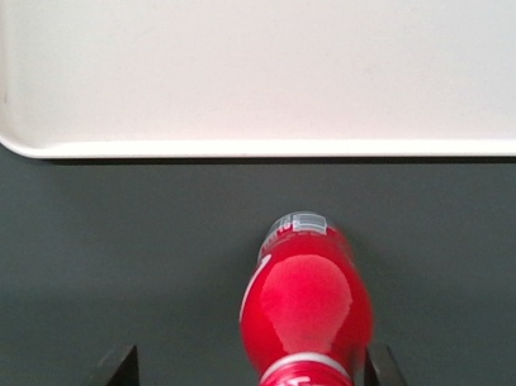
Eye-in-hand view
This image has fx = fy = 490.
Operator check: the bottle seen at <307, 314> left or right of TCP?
right
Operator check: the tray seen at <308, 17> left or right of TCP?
right
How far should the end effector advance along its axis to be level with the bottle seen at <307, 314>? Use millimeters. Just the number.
9
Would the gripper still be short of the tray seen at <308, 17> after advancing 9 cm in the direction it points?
Yes.
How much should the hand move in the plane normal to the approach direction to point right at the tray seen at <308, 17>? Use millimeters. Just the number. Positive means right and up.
[28, 137]
